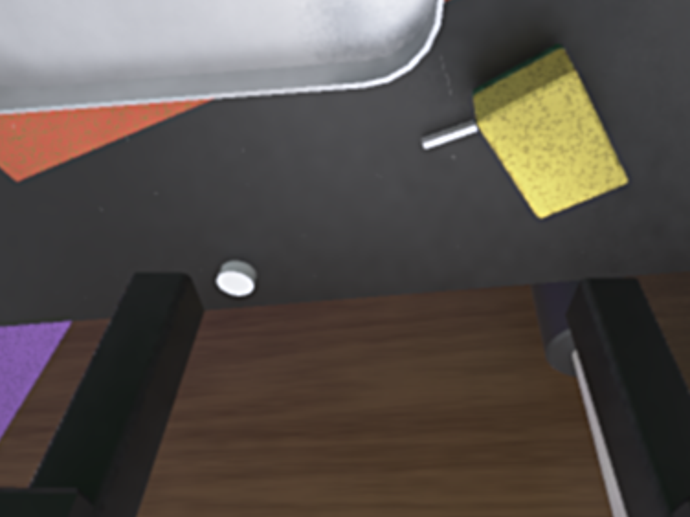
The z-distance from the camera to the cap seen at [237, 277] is 43 cm.
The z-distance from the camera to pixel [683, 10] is 24 cm.
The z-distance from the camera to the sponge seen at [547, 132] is 26 cm.
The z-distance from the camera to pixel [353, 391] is 57 cm.
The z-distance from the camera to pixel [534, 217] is 36 cm.
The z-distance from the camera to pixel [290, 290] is 45 cm.
